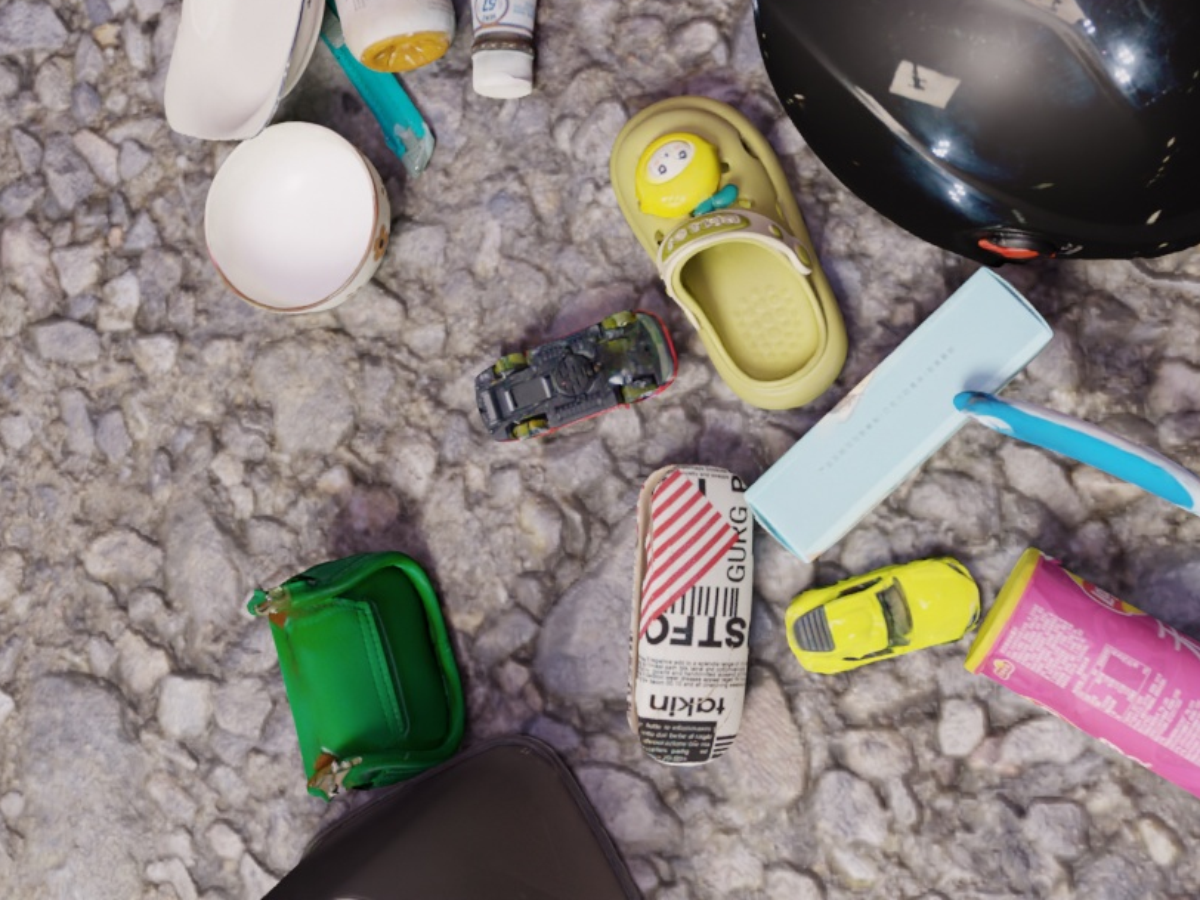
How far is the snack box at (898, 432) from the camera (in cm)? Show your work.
Endpoints: (774, 537), (1026, 298)
True size ≈ 18.2 cm
Size in the image = √((1026 - 774)² + (537 - 298)²) = 347 px
Focal length ≈ 1360 px
Depth = focal length · true size / size in the image = 1360 · 18.2 / 347 = 71.3 cm
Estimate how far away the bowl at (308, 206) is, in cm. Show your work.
Endpoints: (294, 122), (294, 315)
True size ≈ 11.7 cm
Size in the image = 315 - 122 = 193 px
Depth = focal length · true size / size in the image = 1360 · 11.7 / 193 = 82.4 cm
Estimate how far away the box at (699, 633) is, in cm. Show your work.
Endpoints: (699, 465), (685, 765)
True size ≈ 16.7 cm
Size in the image = √((699 - 685)² + (765 - 465)²) = 300 px
Depth = focal length · true size / size in the image = 1360 · 16.7 / 300 = 75.7 cm
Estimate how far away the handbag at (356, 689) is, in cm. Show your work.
Endpoints: (329, 562), (402, 781)
True size ≈ 13.1 cm
Size in the image = √((402 - 329)² + (781 - 562)²) = 231 px
Depth = focal length · true size / size in the image = 1360 · 13.1 / 231 = 77.1 cm
